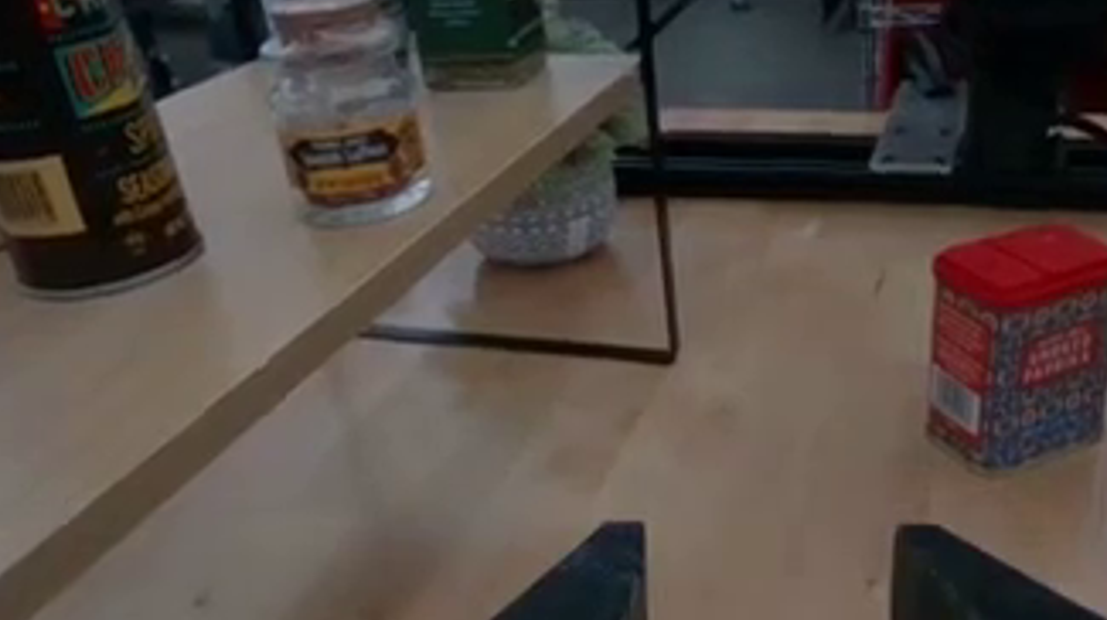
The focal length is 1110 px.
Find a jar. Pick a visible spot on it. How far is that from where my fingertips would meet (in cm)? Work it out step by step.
Where the fingertips would meet: pixel (777, 577), depth ≈ 11.0 cm
Jar: pixel (345, 90), depth ≈ 31.0 cm
Forward = object depth - fingertip depth = 31.0 - 11.0 = 20.0 cm
Right of the fingertips ≈ -10.3 cm
Down from the fingertips ≈ -10.2 cm
Total distance = √(forward² + right² + down²) = √(20.0² + (-10.3)² + (-10.2)²) = 24.7 cm
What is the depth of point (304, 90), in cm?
31.0
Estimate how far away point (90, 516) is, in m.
0.208
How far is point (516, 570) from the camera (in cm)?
41.1
